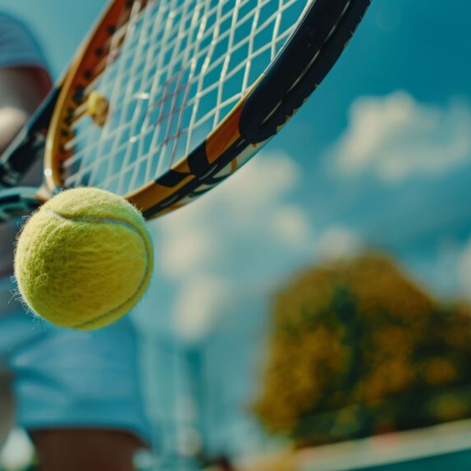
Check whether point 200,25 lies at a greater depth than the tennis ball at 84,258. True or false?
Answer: true
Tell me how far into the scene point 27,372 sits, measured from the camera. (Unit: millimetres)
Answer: 738 mm
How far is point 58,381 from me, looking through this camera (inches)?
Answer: 28.4 in
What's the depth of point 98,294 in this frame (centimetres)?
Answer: 58.2 cm
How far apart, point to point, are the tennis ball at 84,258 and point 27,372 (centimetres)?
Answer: 18.0 cm
